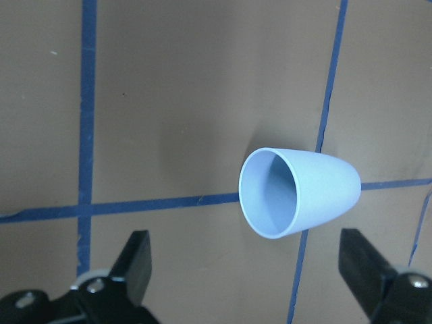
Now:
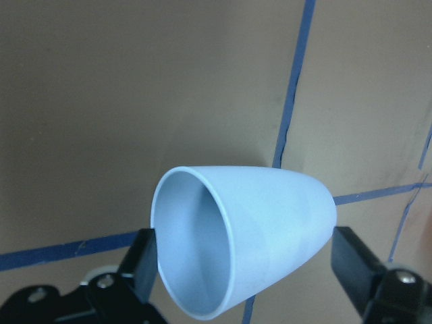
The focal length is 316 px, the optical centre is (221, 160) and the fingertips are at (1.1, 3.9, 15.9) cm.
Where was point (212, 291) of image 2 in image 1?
[278, 223]
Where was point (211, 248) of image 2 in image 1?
[277, 198]
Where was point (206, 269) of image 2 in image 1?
[273, 210]
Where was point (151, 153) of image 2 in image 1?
[240, 143]
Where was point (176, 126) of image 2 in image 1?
[254, 126]
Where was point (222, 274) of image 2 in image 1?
[286, 212]
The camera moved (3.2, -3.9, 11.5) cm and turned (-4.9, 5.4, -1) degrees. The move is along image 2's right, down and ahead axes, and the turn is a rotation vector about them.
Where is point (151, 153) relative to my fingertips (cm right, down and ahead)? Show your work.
Match in image 1: (240, 143)
Lens distortion: small
Corrected for the turn = (240, 143) rotated by (4.9, -5.4, 1) degrees = (211, 116)
Shift in x = 211 - 151 = 60 px
Pixels from centre = 211 - 221 = -10 px
Depth = (focal length * move right - pixels from centre * move ahead) / shift = (316 * 3.2 - (-10) * 11.5) / 60 = (1011.2 - (-115)) / 60 = 1126.2 / 60 = 18.8 cm
Right of the camera = (x - centre x) * depth / focal length = (151 - 221) * 18.8 / 316 = -4.2 cm
Down from the camera = (y - centre y) * depth / focal length = (153 - 160) * 18.8 / 316 = -0.4 cm
From the fingertips = (right, down, depth) - fingertips = (-4.2, -0.4, 18.8) - (1.1, 3.9, 15.9) = (-5.3, -4.3, 2.9) cm
Would the fingertips close on that exact spot? no
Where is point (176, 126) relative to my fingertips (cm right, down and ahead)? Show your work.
Match in image 1: (254, 126)
Lens distortion: small
Corrected for the turn = (254, 126) rotated by (4.9, -5.4, 1) degrees = (225, 99)
Shift in x = 225 - 176 = 49 px
Pixels from centre = 225 - 221 = 4 px
Depth = (focal length * move right - pixels from centre * move ahead) / shift = (316 * 3.2 - 4 * 11.5) / 49 = (1011.2 - 46) / 49 = 965.2 / 49 = 19.7 cm
Right of the camera = (x - centre x) * depth / focal length = (176 - 221) * 19.7 / 316 = -2.8 cm
Down from the camera = (y - centre y) * depth / focal length = (126 - 160) * 19.7 / 316 = -2.1 cm
From the fingertips = (right, down, depth) - fingertips = (-2.8, -2.1, 19.7) - (1.1, 3.9, 15.9) = (-3.9, -6.0, 3.8) cm
Would the fingertips close on that exact spot? no
